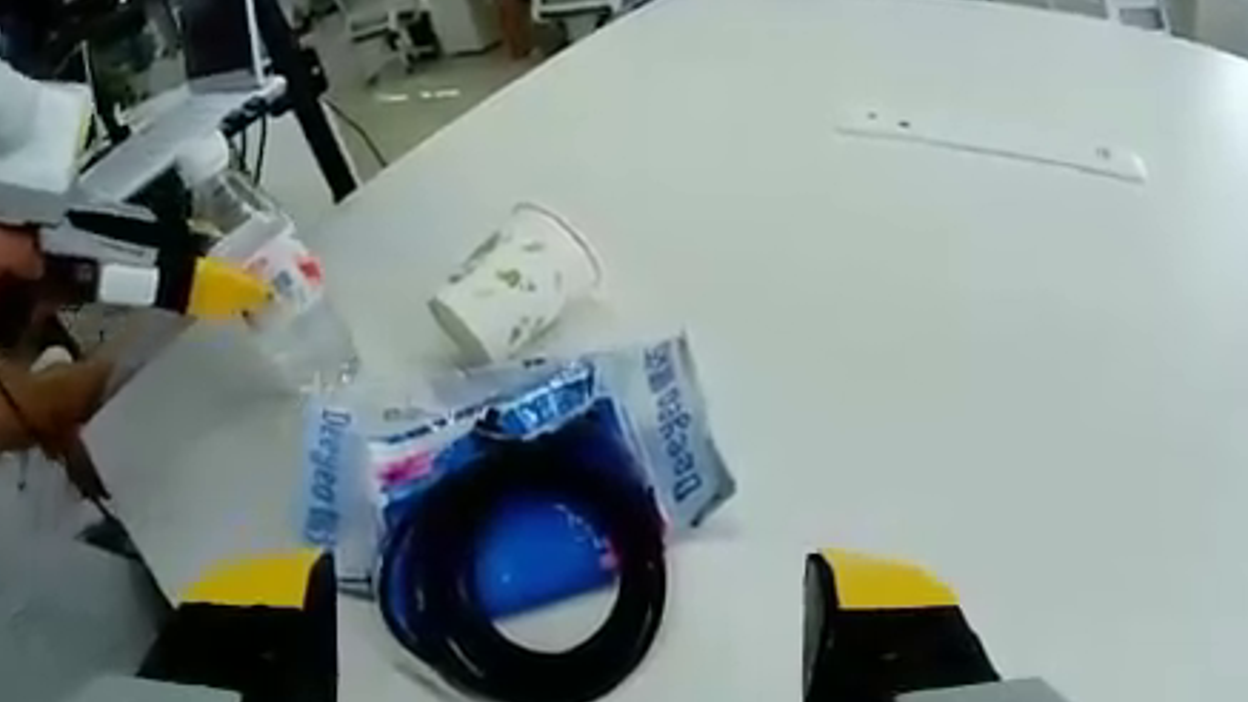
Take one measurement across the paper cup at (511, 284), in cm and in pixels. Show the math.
Physical span ≈ 5.8 cm
Endpoints: (478, 251), (553, 326)
Span in the image = √((553 - 478)² + (326 - 251)²) = 106 px
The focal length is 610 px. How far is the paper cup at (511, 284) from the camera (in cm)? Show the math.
Distance from the camera = focal length × physical span / span in the image = 610 × 5.8 / 106 = 33.4 cm
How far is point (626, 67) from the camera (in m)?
0.730
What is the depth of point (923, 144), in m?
0.418
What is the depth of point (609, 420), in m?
0.240
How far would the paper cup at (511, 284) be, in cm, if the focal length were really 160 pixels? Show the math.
Distance from the camera = focal length × physical span / span in the image = 160 × 5.8 / 106 = 8.8 cm
